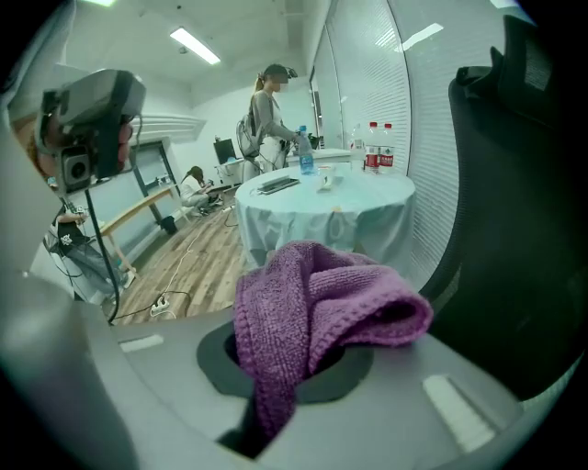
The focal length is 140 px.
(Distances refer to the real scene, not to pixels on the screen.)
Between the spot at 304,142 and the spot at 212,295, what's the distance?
Looks like 48.2 in.
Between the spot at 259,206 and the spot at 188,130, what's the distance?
Looks like 158.2 in.
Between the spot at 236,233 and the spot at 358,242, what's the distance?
Looks like 62.4 in.
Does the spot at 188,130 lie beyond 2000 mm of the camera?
yes
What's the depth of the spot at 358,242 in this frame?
13.4 in, roughly.
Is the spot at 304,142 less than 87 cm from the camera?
yes
